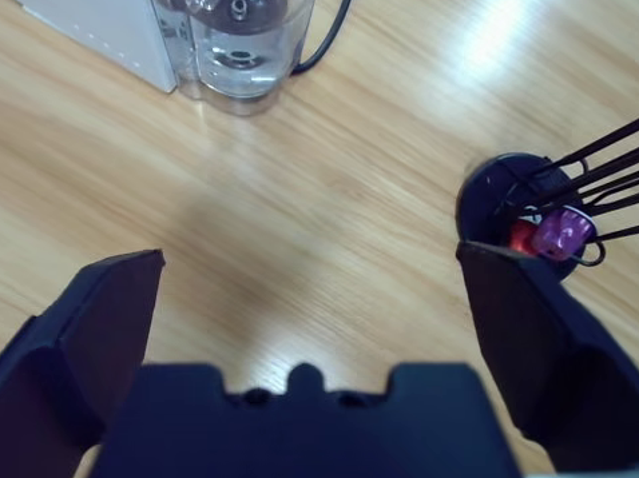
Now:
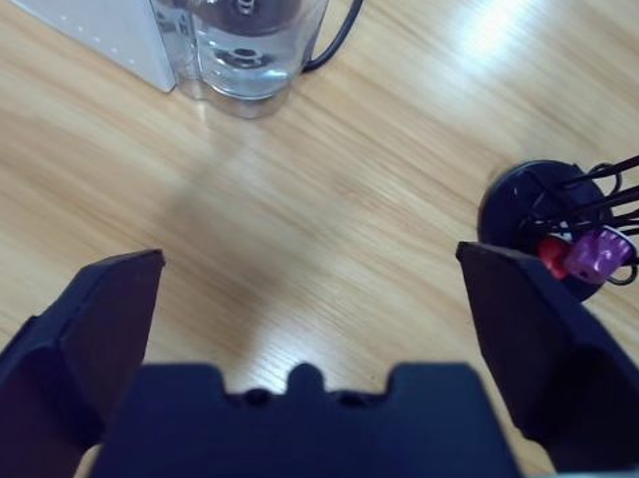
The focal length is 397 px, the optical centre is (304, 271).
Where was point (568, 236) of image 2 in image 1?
[539, 220]
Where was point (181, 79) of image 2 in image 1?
[181, 80]
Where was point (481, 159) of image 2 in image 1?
[458, 153]
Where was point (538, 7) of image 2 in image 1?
[510, 14]
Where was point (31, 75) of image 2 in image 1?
[46, 78]
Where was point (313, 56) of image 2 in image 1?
[301, 60]
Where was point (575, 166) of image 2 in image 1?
[546, 158]
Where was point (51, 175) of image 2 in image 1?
[63, 168]
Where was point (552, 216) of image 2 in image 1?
[523, 203]
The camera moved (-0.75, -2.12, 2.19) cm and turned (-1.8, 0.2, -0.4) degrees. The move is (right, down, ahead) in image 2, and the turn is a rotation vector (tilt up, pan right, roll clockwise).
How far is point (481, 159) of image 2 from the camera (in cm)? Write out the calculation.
Same point in image 1: (458, 153)
Lens distortion: small
With the camera's turn undone = (458, 153) rotated by (1.8, -0.2, 0.4) degrees = (459, 141)
Disparity in x = 459 - 481 = -22 px
Pixels from centre = 459 - 304 = 155 px
Depth = (focal length * move right - pixels from centre * move ahead) / disparity = (397 * (-0.75) - 155 * 2.19) / (-22) = (-297.75 - 339.45) / (-22) = -637.2 / (-22) = 29.0 cm
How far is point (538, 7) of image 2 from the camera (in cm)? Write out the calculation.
Same point in image 1: (510, 14)
Lens distortion: small
With the camera's turn undone = (510, 14) rotated by (1.8, -0.2, 0.4) degrees = (514, -2)
Disparity in x = 514 - 538 = -24 px
Pixels from centre = 514 - 304 = 210 px
Depth = (focal length * move right - pixels from centre * move ahead) / disparity = (397 * (-0.75) - 210 * 2.19) / (-24) = (-297.75 - 459.9) / (-24) = -757.65 / (-24) = 31.6 cm
